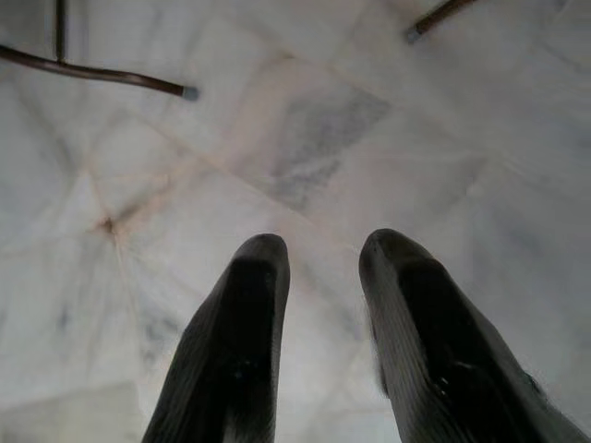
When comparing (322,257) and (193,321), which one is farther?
(322,257)

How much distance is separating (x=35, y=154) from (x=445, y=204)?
2.833 feet

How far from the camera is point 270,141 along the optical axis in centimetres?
71.6

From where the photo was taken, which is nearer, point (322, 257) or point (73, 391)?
point (322, 257)

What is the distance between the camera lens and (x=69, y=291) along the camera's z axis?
30.96 inches

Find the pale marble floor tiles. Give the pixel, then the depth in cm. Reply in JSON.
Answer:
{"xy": [304, 156], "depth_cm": 69.4}

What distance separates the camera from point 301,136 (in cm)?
70.2

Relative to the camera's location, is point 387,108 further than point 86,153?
No

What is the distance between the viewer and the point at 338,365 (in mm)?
649

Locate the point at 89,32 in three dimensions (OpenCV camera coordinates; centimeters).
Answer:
(-46.2, -41.6, 83.0)

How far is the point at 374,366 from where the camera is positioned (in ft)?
2.090

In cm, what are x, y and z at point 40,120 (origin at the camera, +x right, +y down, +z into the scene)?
(-57.5, -22.3, 83.6)

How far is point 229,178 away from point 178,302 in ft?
0.838

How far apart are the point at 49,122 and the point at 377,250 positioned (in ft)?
3.162

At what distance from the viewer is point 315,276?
0.669 meters

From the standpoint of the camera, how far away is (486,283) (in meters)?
0.607

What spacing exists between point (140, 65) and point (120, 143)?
172mm

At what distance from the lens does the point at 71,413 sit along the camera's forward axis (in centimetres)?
77.8
